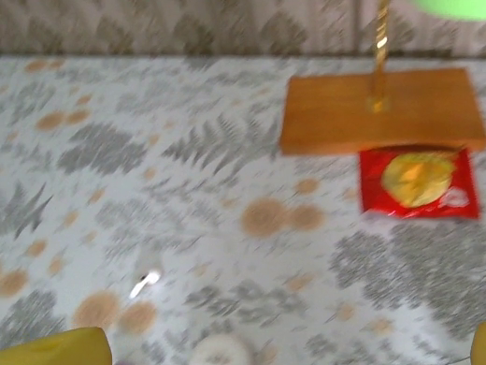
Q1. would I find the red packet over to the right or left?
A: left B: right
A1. B

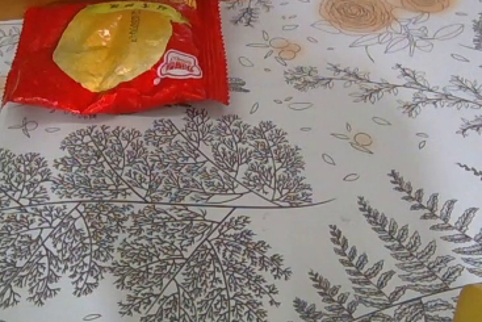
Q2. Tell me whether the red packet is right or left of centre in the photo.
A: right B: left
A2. B

